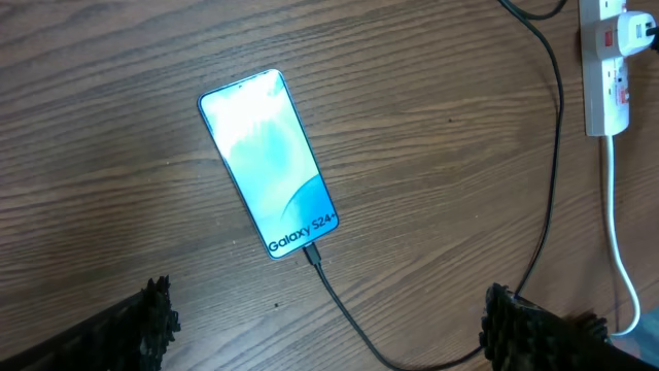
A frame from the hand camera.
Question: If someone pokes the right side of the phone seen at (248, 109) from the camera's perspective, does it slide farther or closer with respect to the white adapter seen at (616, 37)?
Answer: farther

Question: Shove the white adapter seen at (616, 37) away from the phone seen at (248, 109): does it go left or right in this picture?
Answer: right

